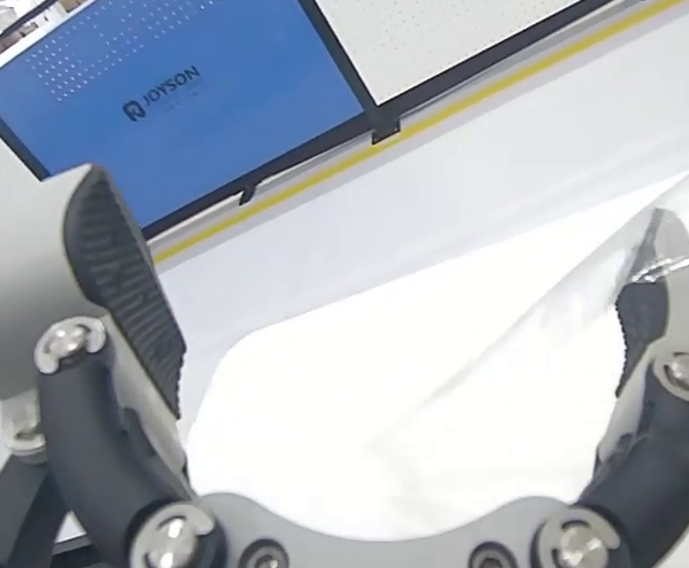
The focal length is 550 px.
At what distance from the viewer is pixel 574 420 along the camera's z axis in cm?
25.6

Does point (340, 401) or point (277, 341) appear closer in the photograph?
point (340, 401)

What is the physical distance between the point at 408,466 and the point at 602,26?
207.3cm

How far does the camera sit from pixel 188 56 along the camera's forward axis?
2.09m

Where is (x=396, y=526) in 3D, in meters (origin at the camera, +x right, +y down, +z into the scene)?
(0.024, 0.110, 0.270)

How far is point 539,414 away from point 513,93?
1.80 metres

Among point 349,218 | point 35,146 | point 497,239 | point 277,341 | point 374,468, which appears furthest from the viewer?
point 35,146

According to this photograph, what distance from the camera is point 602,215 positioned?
33.5 centimetres

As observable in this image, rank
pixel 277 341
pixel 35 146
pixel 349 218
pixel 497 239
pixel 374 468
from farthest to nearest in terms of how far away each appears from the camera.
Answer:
pixel 35 146
pixel 349 218
pixel 497 239
pixel 277 341
pixel 374 468

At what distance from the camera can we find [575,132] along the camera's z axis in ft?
4.85

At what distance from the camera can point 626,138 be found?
133.3 cm

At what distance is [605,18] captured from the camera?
1.88 metres

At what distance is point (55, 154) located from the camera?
2400mm

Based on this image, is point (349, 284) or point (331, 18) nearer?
point (349, 284)

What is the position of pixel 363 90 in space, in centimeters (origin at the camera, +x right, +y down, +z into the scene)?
(7.4, -77.1, 211.0)

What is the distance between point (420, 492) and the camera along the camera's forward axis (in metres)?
0.28

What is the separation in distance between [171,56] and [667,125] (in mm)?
1780

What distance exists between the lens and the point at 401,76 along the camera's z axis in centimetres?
206.2

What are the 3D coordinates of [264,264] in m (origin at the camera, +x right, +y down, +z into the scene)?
(-0.270, -0.067, 1.906)

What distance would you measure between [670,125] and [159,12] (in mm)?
1815

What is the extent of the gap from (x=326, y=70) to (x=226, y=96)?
0.43 meters

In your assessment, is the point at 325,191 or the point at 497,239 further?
the point at 325,191

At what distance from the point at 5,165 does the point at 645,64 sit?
8.337ft
